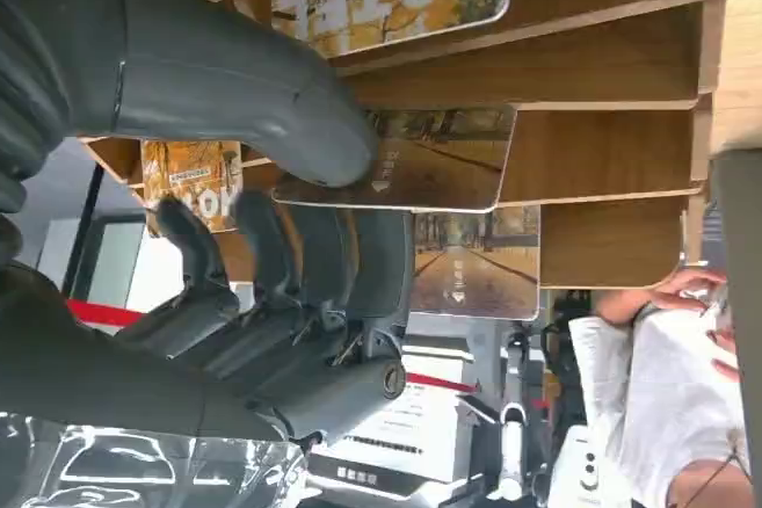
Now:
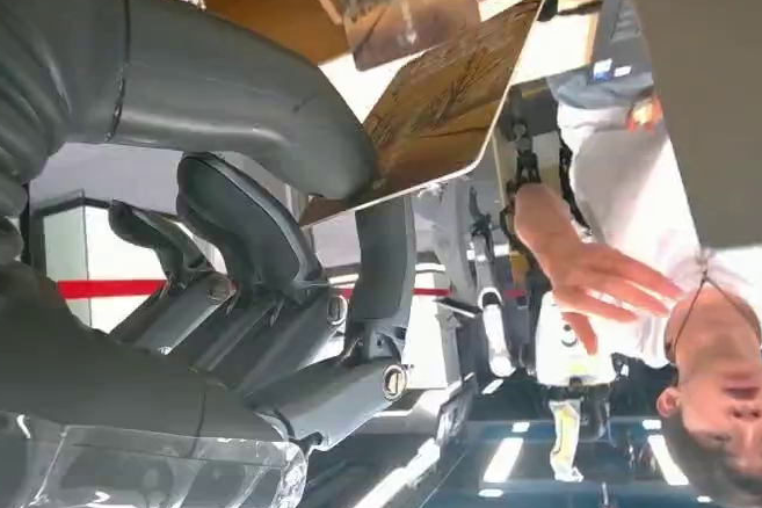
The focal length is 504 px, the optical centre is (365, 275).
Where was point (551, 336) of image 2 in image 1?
[570, 474]
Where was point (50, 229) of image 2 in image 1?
[110, 234]
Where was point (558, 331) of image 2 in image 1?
[579, 469]
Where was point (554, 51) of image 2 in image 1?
hidden
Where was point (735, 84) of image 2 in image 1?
out of view
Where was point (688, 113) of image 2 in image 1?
out of view
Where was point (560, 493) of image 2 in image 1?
out of view
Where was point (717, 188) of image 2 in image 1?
out of view
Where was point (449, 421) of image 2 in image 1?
out of view
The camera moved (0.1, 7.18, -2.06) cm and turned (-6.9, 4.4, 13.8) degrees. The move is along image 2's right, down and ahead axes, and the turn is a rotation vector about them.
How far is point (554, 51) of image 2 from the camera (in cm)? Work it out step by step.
Match in image 1: hidden, so can't triangulate
Depth ≈ 48.1 cm
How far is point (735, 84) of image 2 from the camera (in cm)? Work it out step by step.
Match in image 1: out of view, so can't triangulate
Depth ≈ 27.0 cm
